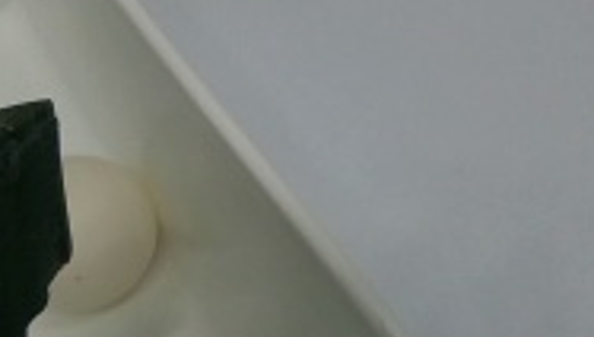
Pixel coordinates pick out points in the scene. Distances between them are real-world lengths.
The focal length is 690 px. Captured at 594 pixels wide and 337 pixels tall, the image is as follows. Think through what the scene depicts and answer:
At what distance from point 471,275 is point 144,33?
4.91 inches

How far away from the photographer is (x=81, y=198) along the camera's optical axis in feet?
0.611

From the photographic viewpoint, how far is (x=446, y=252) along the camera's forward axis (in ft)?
0.692

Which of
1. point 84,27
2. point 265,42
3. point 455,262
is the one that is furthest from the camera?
point 265,42

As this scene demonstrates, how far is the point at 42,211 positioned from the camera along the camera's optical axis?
0.083 metres

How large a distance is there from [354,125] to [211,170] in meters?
0.117

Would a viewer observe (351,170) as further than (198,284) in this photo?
Yes

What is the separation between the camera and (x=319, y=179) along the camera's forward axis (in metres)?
0.228

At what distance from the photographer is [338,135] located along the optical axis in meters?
0.239

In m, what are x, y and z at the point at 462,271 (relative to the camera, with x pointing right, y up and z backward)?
(0.050, -0.031, -0.207)

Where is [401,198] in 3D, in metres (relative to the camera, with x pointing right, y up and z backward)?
(0.034, -0.010, -0.223)

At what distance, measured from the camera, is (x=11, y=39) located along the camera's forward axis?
26.7 cm

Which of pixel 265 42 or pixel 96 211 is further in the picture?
pixel 265 42

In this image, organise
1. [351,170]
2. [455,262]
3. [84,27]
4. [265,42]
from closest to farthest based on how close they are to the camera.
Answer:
[84,27]
[455,262]
[351,170]
[265,42]

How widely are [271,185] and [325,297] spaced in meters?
0.019

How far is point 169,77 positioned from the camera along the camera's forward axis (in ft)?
0.417

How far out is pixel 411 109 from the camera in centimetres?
24.7

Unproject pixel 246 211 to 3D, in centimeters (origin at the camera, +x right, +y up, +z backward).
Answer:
(-0.9, -0.7, -12.3)

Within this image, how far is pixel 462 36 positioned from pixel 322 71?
0.061m

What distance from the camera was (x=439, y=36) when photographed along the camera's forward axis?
272 mm

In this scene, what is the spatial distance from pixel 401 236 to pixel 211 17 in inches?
4.86

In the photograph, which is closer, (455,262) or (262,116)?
(455,262)
